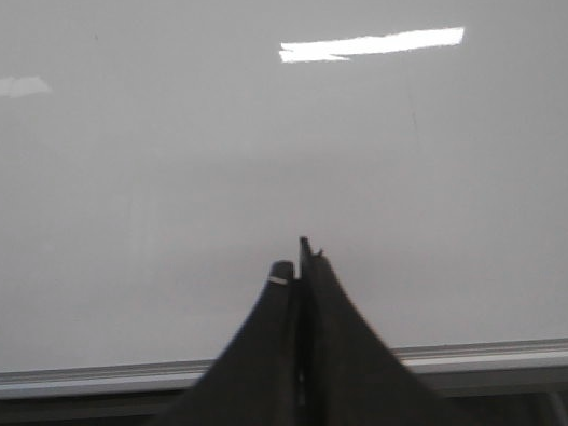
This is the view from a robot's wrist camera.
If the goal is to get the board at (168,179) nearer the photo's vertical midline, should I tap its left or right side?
left

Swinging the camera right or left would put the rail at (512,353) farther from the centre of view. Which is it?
left

